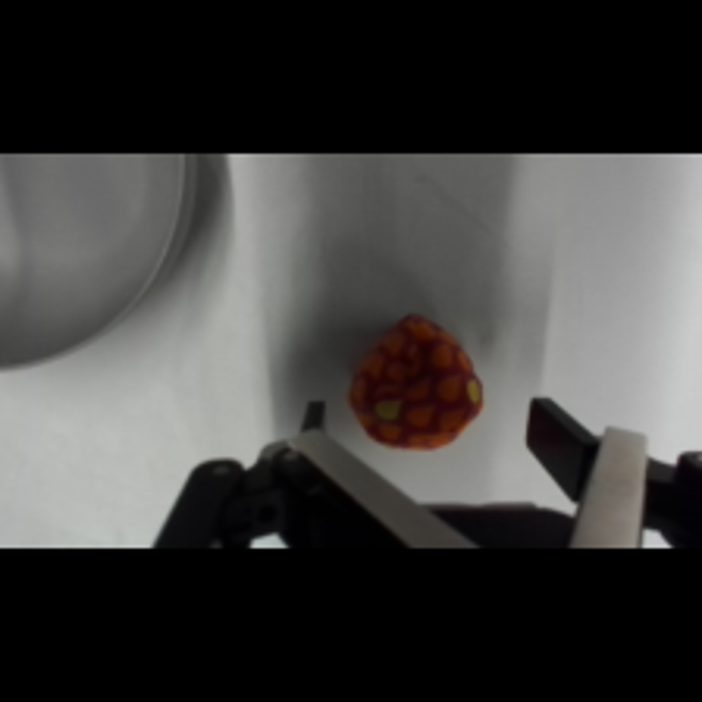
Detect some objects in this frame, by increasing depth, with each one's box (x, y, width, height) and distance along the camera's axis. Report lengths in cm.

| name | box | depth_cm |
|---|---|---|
| red orange textured ball | [348, 317, 135, 134] | 16.5 |
| gray metal bowl | [0, 154, 194, 213] | 19.5 |

